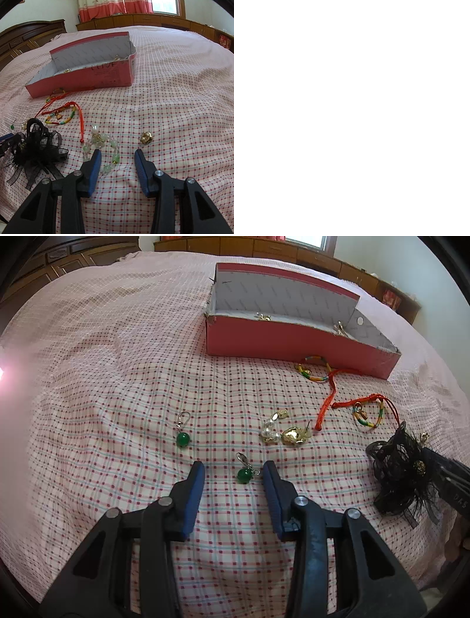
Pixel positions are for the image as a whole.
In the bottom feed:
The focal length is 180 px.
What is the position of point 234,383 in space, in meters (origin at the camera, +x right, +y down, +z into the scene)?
(0.003, -0.038, 0.160)

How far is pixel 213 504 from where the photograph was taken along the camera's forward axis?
111 mm

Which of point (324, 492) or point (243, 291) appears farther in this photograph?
point (243, 291)

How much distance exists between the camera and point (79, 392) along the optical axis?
139 millimetres

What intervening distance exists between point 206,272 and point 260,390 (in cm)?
59.5

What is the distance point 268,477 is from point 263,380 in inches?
3.66

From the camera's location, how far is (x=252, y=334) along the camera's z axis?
0.172 meters

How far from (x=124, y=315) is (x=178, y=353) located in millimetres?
186

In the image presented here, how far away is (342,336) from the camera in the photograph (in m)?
0.165

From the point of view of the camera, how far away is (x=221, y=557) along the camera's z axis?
0.292 ft

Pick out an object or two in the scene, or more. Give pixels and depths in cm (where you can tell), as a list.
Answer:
- checked bedspread [118,383]: 14.9 cm
- black lace hair clip [400,471]
- open red box [293,341]: 17.9 cm
- green bead earring [245,474]: 12.1 cm

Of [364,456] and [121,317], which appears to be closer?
[364,456]

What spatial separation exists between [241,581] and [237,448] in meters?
0.094

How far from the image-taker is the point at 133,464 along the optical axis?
0.114 m

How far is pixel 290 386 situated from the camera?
6.30 inches

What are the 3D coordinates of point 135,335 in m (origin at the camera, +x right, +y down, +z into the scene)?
(-0.132, -0.125, 0.204)

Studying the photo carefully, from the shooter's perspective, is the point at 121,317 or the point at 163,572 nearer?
the point at 163,572

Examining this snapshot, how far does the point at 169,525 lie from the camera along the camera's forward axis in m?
0.068
